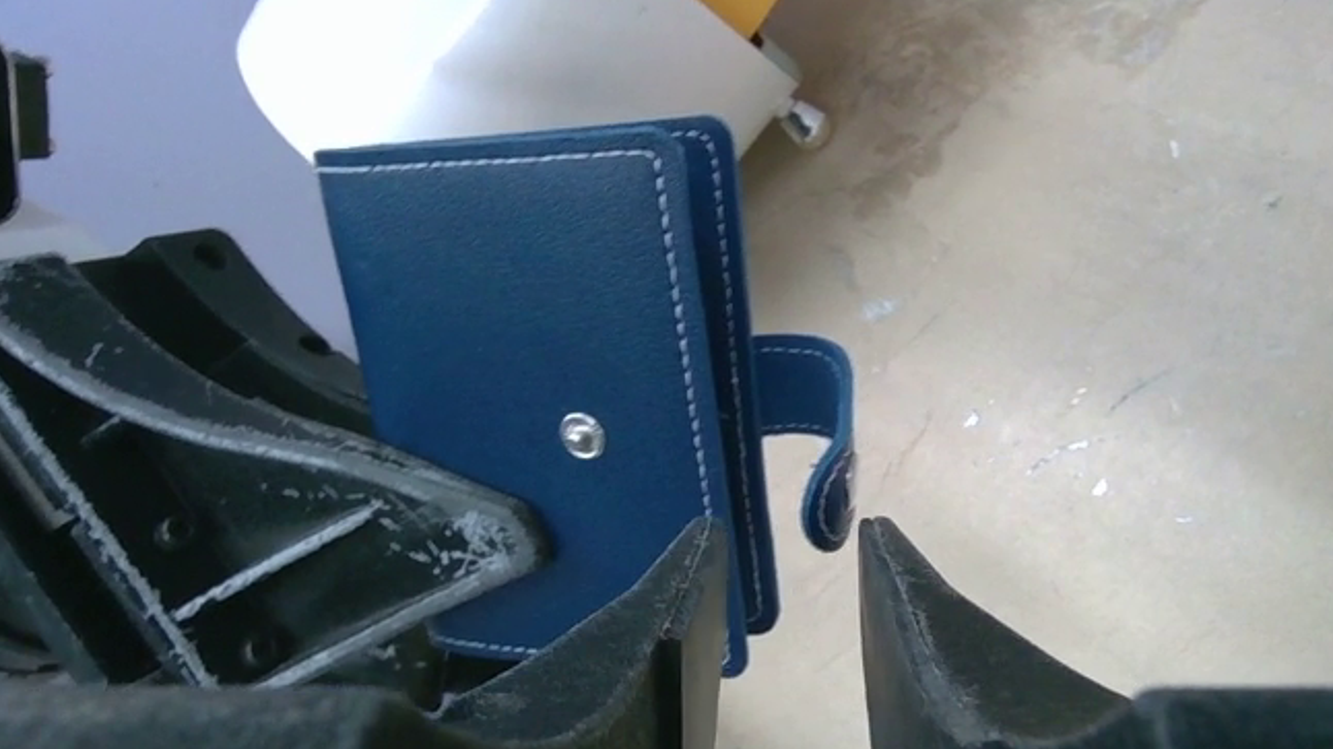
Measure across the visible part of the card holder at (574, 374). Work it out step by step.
True size ≈ 9.3 cm
Opposite edges: (376, 426), (850, 383)
Apparent size = √((850 - 376)² + (426 - 383)²) = 476 px
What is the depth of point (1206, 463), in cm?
36.1
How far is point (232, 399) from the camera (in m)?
0.18
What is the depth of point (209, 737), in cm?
3.4
